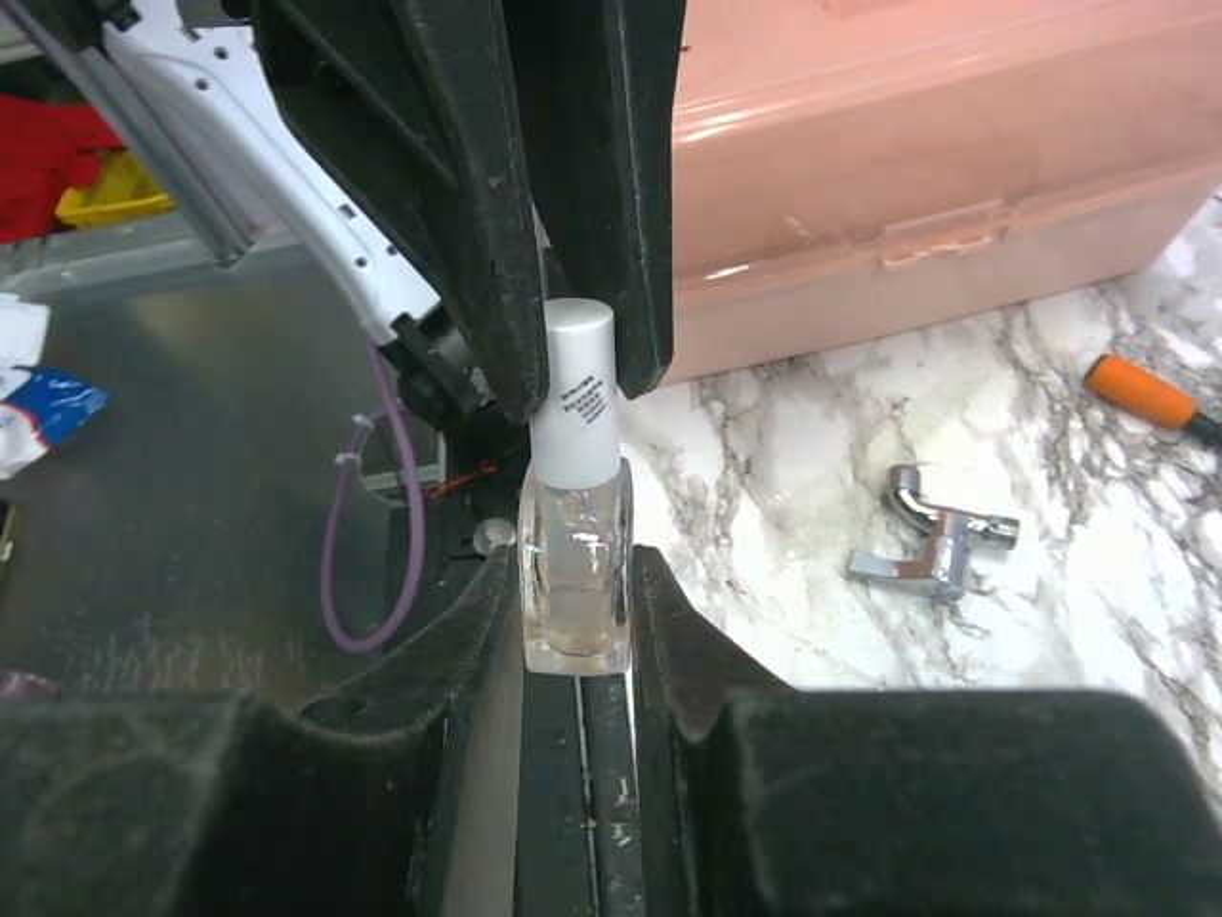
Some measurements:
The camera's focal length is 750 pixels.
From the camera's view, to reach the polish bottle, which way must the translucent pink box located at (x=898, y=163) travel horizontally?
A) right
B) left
B
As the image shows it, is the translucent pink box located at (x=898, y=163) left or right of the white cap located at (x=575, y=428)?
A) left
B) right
B
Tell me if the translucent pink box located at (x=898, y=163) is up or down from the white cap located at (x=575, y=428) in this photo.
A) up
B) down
A
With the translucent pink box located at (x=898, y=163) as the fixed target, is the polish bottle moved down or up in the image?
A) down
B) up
B
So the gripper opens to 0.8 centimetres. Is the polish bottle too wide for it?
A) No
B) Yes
B
